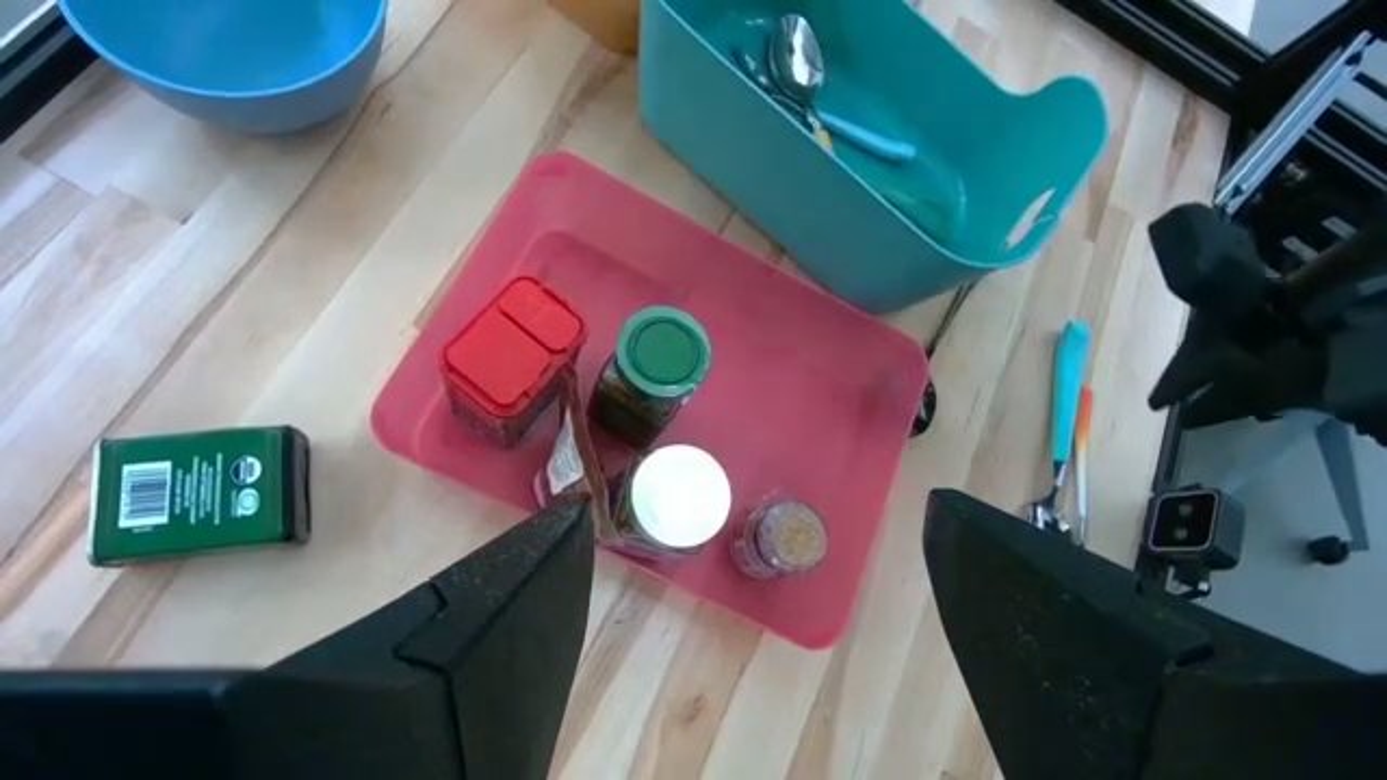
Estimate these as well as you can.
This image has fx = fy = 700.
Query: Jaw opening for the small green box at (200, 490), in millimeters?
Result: 56 mm or so.
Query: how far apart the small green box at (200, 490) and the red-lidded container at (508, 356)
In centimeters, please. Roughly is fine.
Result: I get 16 cm.
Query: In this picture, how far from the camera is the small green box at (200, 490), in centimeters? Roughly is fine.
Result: 32 cm or so.
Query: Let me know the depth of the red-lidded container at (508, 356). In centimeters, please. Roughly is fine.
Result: About 33 cm.
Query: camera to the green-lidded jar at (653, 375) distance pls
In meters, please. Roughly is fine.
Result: Its depth is about 0.32 m.
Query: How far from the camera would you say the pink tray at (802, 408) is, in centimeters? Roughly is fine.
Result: 45 cm or so.
